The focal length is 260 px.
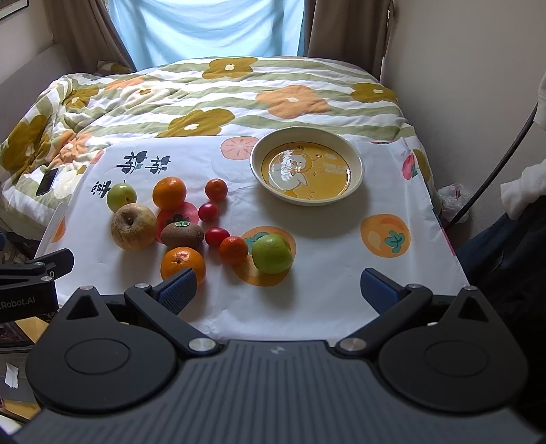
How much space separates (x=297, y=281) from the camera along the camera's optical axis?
0.342 meters

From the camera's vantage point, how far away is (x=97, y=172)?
0.463 meters

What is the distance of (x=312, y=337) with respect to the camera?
0.296 metres

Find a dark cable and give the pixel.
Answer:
(502, 164)

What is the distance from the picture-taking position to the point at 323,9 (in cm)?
104.6

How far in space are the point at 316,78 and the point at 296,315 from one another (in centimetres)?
110.9

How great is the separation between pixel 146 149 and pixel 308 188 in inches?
14.24

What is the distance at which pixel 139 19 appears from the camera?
1.113 meters

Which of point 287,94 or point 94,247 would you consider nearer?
point 94,247

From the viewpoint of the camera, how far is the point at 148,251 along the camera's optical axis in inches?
14.23

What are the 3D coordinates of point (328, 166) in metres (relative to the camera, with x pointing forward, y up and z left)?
(0.461, 0.102, -0.102)

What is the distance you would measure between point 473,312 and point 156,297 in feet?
0.394

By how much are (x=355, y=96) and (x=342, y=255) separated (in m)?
0.901

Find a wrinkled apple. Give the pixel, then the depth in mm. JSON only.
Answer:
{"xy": [133, 226], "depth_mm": 323}

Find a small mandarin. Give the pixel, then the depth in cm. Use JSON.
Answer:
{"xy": [233, 249], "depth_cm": 33.7}

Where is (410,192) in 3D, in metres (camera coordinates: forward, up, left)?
(0.422, 0.052, -0.252)

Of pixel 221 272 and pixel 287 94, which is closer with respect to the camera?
pixel 221 272

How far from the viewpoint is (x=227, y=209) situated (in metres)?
0.410

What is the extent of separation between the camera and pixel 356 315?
31.2 cm

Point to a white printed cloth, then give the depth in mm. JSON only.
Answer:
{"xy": [324, 290], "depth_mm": 334}

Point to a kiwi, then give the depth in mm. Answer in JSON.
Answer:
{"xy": [181, 235], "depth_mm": 338}

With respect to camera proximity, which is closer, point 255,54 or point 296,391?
point 296,391
